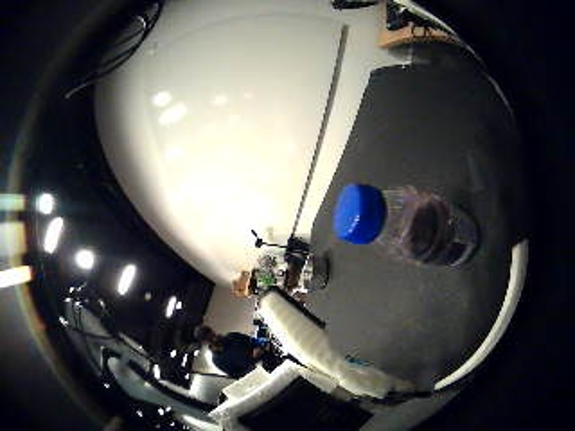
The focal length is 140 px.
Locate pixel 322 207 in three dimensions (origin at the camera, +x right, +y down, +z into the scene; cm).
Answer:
(26.6, -4.0, 98.5)

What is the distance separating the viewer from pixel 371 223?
7.6 centimetres

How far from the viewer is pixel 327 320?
1.446 ft

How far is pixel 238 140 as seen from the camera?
2.526 ft

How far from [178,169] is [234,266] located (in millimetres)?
2101

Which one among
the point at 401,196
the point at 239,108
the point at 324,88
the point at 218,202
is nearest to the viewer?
the point at 401,196

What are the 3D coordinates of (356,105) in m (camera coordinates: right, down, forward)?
(0.348, -0.529, 0.520)

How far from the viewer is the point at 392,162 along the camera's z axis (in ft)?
0.962

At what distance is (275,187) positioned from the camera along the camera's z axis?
39.44 inches

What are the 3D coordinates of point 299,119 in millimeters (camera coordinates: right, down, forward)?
(70, -484, 631)

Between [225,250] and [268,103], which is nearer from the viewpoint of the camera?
[268,103]

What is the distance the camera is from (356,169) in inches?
20.42

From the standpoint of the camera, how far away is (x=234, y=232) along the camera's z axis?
1.572 metres

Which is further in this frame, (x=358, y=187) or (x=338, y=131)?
(x=338, y=131)

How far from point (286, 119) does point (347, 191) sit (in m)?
0.721

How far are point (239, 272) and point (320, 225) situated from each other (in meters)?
2.421

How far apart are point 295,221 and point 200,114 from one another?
3.665ft

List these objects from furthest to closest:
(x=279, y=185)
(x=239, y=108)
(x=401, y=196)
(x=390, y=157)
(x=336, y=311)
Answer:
(x=279, y=185) > (x=239, y=108) > (x=336, y=311) > (x=390, y=157) > (x=401, y=196)

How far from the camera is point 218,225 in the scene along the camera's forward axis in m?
1.521

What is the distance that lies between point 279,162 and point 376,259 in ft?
2.460

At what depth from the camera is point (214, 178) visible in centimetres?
101.7

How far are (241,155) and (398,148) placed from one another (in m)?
0.838

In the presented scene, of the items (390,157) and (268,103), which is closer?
(390,157)
